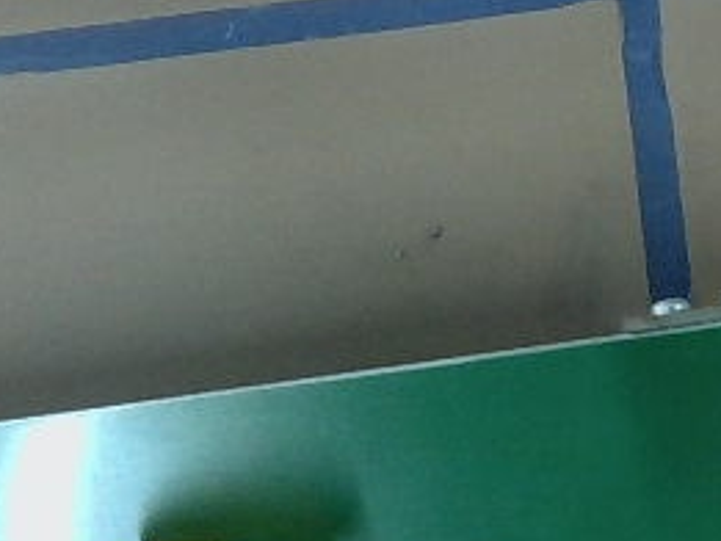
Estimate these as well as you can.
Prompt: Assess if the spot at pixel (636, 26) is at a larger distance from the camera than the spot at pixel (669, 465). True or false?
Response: True

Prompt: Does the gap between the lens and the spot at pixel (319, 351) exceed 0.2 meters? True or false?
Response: True

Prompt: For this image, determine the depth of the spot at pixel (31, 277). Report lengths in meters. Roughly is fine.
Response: 0.33 meters

